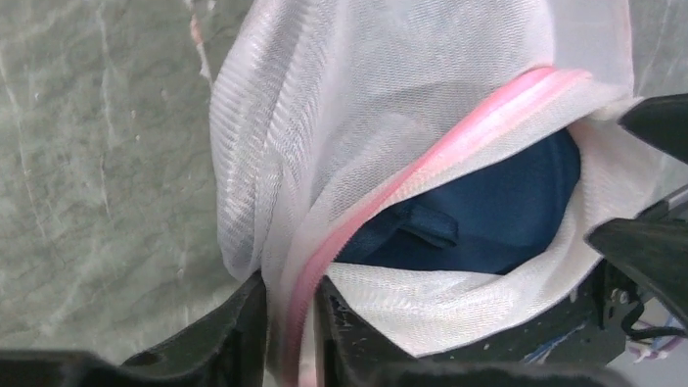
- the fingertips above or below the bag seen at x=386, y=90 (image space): below
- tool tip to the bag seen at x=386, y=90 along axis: 6.5 cm
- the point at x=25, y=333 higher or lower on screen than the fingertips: lower
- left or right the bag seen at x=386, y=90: right
